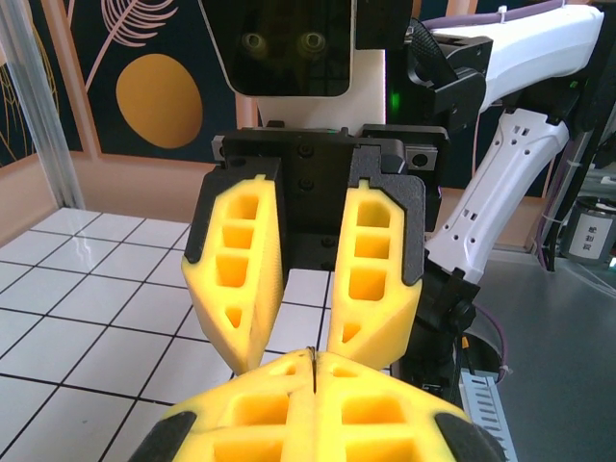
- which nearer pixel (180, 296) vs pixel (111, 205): pixel (180, 296)
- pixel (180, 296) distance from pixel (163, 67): 42.9 centimetres
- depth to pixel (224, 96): 71.8 centimetres
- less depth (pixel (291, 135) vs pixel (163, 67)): pixel (291, 135)
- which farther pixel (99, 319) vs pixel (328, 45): pixel (99, 319)
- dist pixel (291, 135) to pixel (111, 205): 85.6 centimetres
